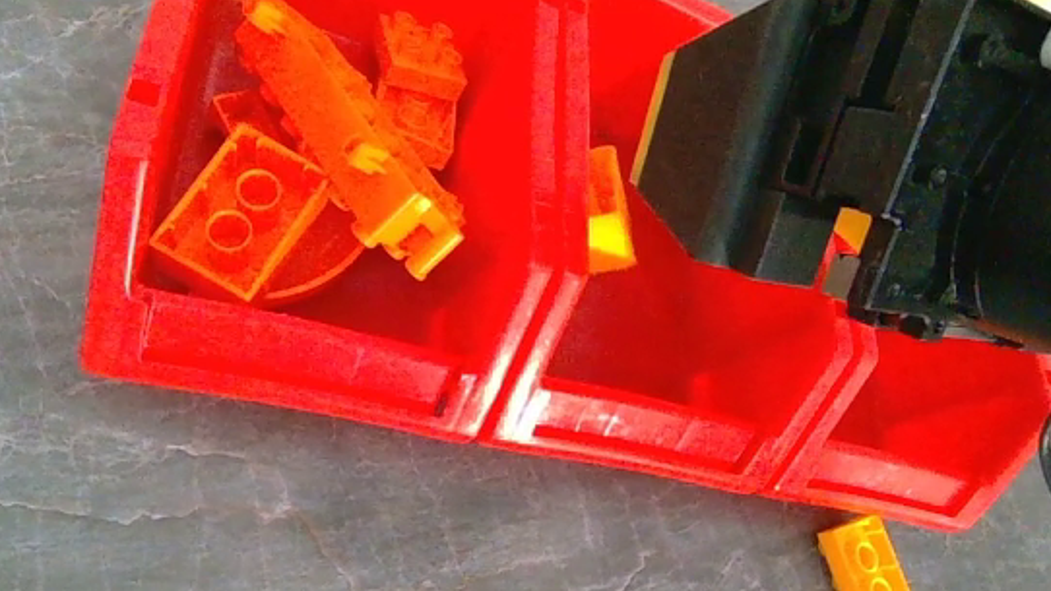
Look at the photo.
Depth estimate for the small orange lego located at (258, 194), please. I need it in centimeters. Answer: 22.9
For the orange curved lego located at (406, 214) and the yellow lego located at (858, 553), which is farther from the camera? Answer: yellow lego
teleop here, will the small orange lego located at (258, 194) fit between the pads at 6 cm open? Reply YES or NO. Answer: YES
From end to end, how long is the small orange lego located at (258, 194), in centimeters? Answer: 5.1
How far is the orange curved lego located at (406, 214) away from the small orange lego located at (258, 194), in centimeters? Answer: 4.8
